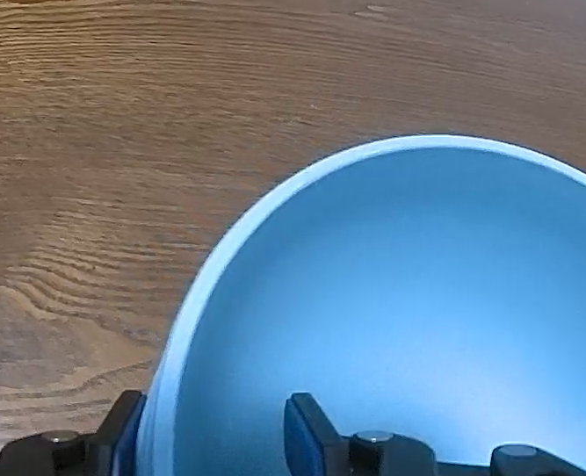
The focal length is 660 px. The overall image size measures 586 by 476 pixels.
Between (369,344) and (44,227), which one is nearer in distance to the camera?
(369,344)

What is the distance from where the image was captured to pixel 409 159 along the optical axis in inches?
5.91

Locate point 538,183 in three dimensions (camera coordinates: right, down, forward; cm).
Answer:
(6.2, -1.4, 15.8)

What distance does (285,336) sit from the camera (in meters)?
0.162

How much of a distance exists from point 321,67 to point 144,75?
4.18 inches

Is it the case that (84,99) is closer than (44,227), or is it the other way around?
(44,227)

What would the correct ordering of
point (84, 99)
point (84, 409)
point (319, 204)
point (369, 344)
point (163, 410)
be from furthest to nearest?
point (84, 99) → point (84, 409) → point (369, 344) → point (319, 204) → point (163, 410)

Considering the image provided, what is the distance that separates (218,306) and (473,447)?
0.102m

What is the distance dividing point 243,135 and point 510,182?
0.199m

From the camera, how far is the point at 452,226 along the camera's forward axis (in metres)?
0.168

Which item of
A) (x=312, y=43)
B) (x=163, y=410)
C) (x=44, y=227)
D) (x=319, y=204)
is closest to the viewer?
(x=163, y=410)

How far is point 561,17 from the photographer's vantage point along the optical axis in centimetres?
51.1

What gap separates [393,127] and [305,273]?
0.767 ft

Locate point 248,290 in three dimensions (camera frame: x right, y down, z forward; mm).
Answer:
(-10, 11, 141)

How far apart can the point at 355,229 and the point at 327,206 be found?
0.59 inches

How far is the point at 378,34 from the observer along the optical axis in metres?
0.411

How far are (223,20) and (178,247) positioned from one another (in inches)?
6.09

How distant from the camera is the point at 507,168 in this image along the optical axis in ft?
0.512

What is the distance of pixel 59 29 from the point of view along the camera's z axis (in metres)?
0.332

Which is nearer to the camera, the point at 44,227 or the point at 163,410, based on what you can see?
the point at 163,410

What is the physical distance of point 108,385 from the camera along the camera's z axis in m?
0.255

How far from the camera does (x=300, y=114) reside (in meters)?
0.356

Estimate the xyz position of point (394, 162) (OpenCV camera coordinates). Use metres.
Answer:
(0.023, -0.017, 0.149)
